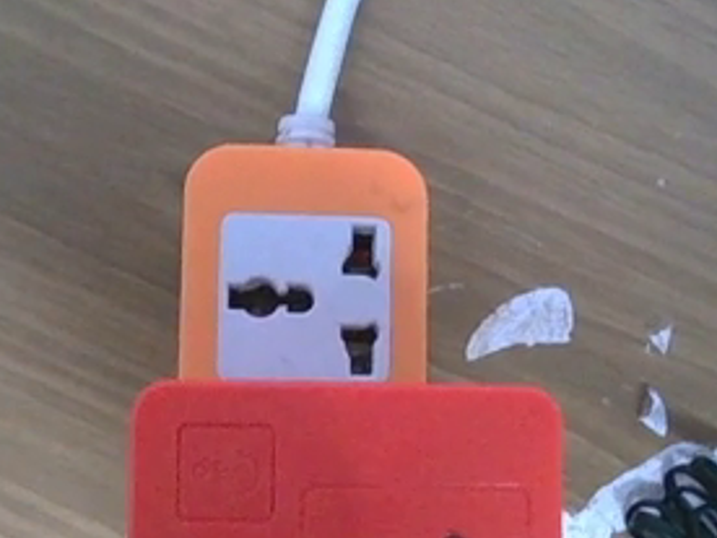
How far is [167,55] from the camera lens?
9.53 inches

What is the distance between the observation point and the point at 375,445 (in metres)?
0.14

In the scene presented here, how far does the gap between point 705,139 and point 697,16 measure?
3.0 cm

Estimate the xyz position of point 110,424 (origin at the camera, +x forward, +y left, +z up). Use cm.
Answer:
(22.3, 5.5, -3.5)

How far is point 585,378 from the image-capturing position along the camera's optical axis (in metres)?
0.23

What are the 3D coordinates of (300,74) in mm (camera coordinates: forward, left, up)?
(245, 14, 44)

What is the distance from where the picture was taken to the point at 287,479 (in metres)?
0.13

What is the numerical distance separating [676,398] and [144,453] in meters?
0.14

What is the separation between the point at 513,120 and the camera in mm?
247

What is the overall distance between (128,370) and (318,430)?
10.1 cm

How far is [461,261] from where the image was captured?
23.8 cm

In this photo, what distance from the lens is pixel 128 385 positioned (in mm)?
225

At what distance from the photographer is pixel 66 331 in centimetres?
22.6

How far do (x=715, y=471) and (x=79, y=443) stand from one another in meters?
0.14

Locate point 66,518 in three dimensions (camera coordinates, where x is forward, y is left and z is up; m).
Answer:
(0.217, 0.064, -0.055)

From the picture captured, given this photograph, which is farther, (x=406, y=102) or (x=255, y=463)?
(x=406, y=102)

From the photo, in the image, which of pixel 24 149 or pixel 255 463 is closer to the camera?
pixel 255 463

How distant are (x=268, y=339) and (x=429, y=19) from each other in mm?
94

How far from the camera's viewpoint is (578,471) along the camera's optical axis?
0.23m

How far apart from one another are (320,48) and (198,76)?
0.095 ft

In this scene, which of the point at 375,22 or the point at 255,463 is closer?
the point at 255,463
